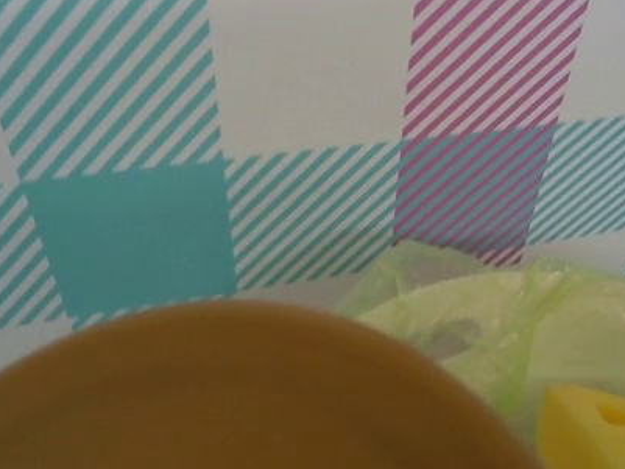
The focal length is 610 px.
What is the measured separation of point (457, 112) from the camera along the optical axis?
11.69 inches

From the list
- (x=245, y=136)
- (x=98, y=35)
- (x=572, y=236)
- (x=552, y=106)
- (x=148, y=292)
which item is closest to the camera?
(x=98, y=35)

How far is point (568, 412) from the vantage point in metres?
0.078

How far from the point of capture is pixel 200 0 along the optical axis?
0.781ft

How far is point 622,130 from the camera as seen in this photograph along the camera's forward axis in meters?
0.326

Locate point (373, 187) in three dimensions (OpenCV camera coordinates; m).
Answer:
(0.032, -0.025, 0.317)

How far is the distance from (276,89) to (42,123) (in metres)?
0.098

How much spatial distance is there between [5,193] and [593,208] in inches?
12.47

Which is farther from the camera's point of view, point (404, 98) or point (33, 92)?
point (404, 98)

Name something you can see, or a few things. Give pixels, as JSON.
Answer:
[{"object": "blurred orange-brown dome", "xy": [215, 447]}]

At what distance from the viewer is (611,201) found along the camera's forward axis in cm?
36.1

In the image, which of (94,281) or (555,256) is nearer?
(94,281)

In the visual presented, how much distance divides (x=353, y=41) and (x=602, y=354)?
196mm

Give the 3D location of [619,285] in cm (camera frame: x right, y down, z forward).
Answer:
(14.3, 2.4, 27.7)

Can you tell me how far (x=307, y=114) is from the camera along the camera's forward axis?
11.05 inches

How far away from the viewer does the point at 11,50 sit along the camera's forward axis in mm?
238

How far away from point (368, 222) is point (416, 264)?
57 mm

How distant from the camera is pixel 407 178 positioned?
0.317m
